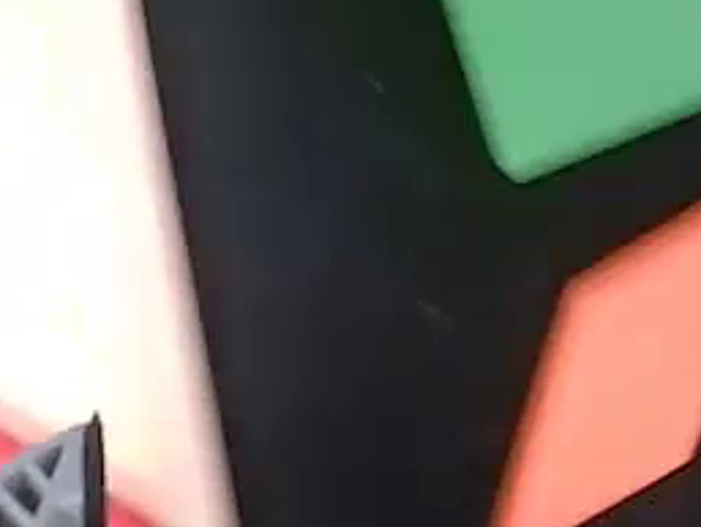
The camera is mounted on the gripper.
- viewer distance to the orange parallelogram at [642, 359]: 199 millimetres.
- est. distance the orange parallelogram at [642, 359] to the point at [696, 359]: 8 millimetres.
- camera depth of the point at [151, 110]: 169 millimetres.
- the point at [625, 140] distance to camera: 184 millimetres.
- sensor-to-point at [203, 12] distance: 167 millimetres.
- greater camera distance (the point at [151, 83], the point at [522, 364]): The point at [522, 364].
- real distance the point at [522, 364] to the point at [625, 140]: 37 millimetres.
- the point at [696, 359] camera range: 201 millimetres.
